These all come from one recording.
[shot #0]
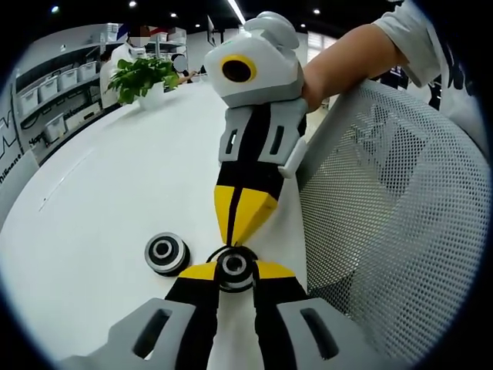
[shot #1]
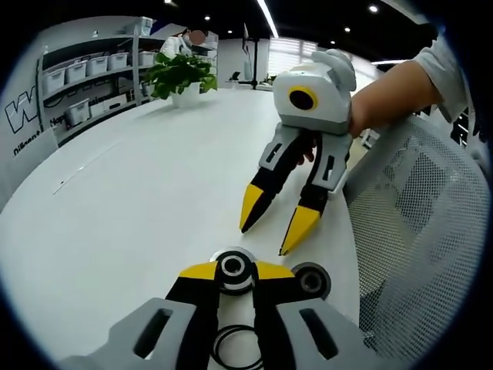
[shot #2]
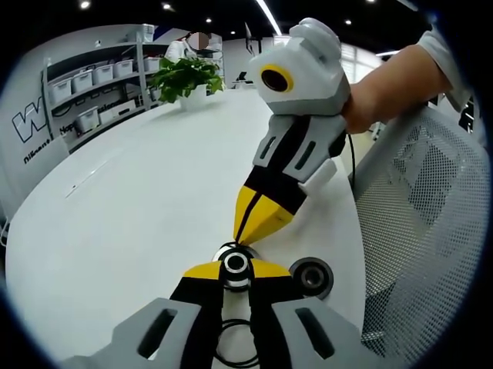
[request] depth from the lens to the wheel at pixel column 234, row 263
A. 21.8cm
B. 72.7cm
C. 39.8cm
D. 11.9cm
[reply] D.
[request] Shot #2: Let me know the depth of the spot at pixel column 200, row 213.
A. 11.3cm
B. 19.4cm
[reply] B.
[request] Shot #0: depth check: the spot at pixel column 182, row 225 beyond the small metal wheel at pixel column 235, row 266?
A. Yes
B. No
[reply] A.
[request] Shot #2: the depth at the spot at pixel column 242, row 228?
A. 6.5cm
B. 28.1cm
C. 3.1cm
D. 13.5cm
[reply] D.
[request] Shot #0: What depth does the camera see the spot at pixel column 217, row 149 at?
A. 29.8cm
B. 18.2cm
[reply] A.
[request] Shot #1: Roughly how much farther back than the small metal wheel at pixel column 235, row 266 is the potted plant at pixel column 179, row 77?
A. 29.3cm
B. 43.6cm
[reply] B.
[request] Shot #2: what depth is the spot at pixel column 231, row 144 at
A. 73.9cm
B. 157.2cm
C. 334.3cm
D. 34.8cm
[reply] D.
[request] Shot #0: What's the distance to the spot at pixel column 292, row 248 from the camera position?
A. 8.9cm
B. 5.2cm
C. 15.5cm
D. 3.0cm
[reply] C.
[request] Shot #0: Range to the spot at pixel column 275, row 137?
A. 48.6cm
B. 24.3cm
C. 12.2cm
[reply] C.
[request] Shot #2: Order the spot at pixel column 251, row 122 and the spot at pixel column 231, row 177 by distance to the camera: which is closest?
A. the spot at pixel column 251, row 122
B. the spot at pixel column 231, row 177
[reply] B.
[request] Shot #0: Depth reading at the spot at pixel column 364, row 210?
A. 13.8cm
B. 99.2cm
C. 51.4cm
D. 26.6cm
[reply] A.
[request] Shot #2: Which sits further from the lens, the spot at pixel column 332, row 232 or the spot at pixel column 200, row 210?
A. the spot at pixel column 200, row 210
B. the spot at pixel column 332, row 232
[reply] A.
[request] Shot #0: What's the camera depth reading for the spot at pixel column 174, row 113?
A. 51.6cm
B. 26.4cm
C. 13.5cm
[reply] A.
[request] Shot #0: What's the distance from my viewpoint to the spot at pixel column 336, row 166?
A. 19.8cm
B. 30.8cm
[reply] A.
